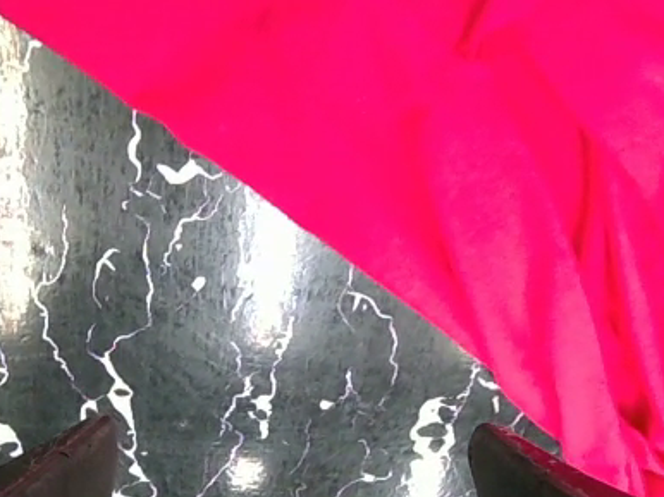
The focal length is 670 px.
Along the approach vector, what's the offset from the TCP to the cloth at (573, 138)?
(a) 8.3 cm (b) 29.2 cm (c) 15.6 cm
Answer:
c
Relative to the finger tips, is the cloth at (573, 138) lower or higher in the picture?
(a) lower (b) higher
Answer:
b
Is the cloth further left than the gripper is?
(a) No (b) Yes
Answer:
a
